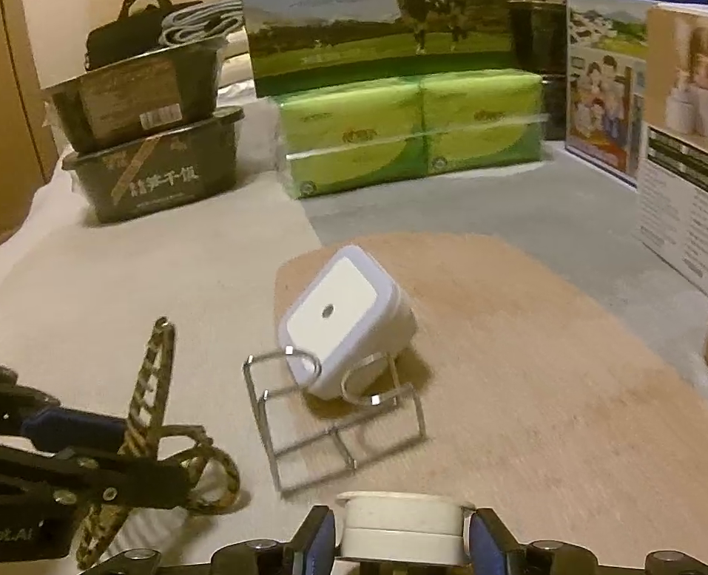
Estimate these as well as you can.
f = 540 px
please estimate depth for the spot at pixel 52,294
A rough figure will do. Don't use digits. Forty-three centimetres
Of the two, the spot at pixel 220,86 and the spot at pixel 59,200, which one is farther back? The spot at pixel 59,200
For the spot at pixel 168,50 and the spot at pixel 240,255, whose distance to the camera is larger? The spot at pixel 168,50
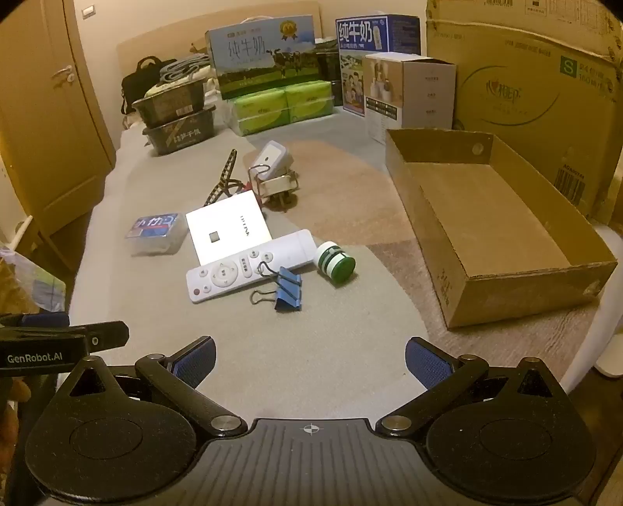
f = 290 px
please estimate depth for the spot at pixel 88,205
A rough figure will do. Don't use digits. One hundred fifty-one centimetres
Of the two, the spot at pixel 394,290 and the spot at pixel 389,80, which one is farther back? The spot at pixel 389,80
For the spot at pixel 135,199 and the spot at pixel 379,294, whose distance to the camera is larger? The spot at pixel 135,199
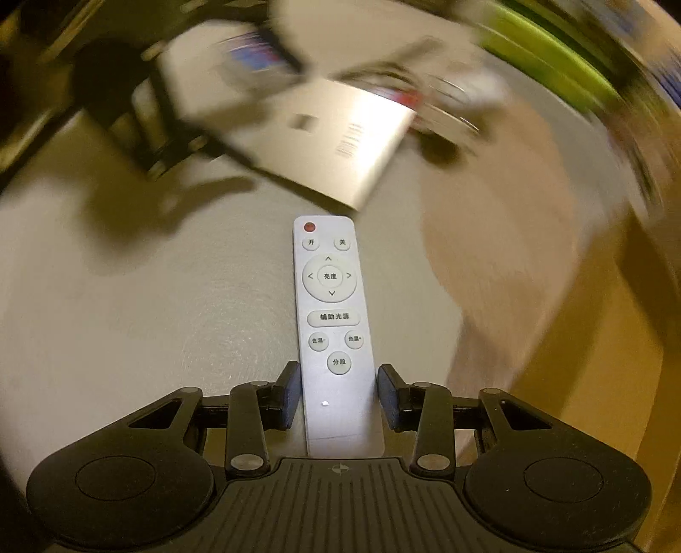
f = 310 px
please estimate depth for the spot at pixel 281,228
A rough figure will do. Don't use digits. Eighteen centimetres
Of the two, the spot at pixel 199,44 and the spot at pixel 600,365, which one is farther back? The spot at pixel 199,44
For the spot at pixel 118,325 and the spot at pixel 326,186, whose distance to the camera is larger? The spot at pixel 326,186
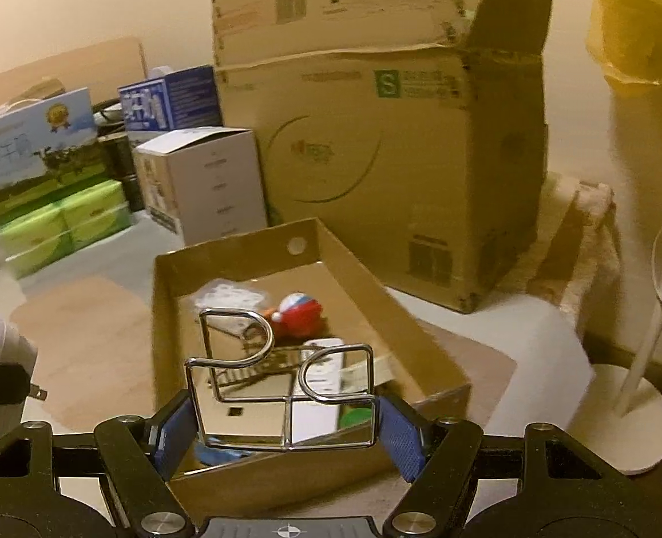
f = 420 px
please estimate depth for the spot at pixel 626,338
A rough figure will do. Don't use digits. Eighty-nine centimetres
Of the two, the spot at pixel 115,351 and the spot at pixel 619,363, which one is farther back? The spot at pixel 619,363
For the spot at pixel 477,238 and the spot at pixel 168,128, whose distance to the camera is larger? The spot at pixel 168,128
